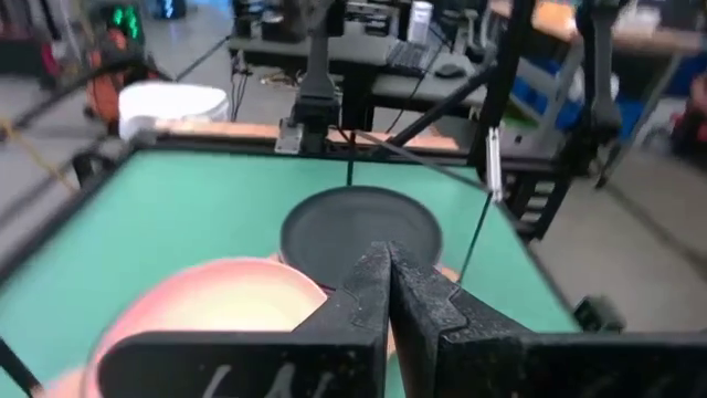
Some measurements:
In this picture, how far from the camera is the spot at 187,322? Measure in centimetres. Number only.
33.8

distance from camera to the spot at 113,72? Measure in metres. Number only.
2.312

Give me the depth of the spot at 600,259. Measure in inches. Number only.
73.2

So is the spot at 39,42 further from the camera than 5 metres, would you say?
no

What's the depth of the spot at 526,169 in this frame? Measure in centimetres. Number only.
79.6

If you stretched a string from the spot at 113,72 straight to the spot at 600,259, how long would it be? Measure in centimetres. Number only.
312.6

